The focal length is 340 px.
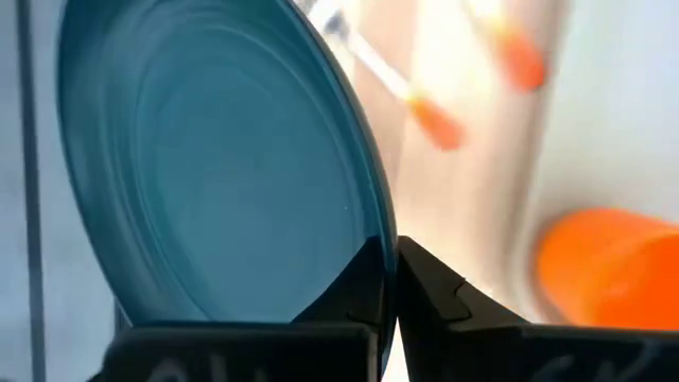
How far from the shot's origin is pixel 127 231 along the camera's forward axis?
0.573 ft

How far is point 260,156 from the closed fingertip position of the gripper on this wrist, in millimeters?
58

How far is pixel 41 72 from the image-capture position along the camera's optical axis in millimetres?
323

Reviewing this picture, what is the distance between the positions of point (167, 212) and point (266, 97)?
0.275 ft

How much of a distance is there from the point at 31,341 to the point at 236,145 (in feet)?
1.38

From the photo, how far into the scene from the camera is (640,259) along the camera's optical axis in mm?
222

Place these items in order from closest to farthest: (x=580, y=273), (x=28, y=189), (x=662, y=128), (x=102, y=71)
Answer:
(x=102, y=71) < (x=580, y=273) < (x=662, y=128) < (x=28, y=189)

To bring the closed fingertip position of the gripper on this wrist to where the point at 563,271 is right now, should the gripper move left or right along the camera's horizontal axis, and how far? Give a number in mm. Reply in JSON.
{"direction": "right", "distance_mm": 144}

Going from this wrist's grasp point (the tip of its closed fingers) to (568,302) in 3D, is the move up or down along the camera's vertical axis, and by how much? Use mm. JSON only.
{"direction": "down", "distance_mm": 55}

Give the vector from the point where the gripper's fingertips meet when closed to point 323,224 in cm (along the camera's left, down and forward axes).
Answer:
(1.7, -0.8, 1.6)

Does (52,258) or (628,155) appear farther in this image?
(52,258)

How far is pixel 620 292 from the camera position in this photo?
0.751 feet

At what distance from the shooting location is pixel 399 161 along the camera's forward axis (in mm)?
298

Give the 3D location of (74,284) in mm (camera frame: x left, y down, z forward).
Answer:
(279, 94, 354)

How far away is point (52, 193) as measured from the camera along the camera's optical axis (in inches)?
13.45

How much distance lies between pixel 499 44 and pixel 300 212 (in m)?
0.24

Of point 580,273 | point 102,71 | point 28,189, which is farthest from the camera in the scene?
point 28,189

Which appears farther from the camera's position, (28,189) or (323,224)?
(28,189)

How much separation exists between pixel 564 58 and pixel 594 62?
22 millimetres

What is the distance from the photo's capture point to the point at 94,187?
0.17m

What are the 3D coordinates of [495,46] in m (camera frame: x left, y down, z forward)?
(-0.124, -0.120, 0.275)

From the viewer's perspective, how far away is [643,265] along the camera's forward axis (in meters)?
0.22

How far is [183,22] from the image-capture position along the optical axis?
0.423 feet

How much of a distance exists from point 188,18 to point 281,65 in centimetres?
4.5

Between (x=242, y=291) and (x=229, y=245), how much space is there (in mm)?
21

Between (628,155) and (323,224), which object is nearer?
(323,224)

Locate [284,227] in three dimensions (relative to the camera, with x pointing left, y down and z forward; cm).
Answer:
(2.3, 1.3, 13.5)
